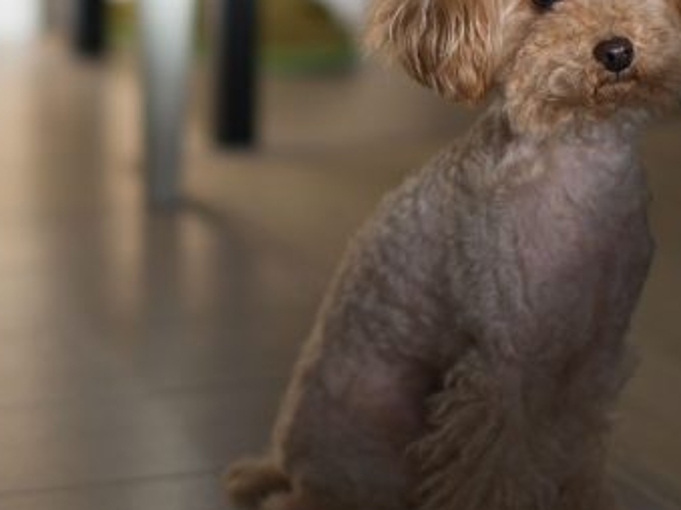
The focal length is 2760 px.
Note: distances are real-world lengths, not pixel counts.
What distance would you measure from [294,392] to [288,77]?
152cm

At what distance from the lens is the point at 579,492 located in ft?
5.93

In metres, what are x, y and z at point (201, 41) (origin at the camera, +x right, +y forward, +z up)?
(-0.17, 3.39, 0.26)

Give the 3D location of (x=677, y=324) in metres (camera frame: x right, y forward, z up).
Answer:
(0.29, 2.37, -0.06)

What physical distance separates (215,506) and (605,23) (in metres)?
0.50

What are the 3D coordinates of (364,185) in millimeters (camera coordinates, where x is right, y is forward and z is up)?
(25, 2834, 71)

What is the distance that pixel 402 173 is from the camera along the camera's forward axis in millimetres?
2883

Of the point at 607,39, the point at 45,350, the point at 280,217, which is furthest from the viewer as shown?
the point at 280,217

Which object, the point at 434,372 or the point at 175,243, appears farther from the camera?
the point at 175,243

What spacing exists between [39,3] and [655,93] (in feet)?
6.51

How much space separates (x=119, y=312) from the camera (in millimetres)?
2404

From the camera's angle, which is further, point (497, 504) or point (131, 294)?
point (131, 294)

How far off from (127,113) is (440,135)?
37cm

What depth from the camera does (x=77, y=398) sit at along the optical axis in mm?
2174

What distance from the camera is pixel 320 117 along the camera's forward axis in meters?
3.13

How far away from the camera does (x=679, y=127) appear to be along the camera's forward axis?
3046mm

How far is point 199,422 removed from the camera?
2120 millimetres

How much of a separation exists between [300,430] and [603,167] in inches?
11.0

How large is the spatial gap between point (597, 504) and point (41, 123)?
4.58ft

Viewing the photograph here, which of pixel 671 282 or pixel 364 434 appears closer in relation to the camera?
pixel 364 434

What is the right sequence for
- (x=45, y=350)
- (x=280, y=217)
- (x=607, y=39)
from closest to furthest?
(x=607, y=39) < (x=45, y=350) < (x=280, y=217)

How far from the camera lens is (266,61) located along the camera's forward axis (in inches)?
132

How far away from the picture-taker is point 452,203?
174 centimetres
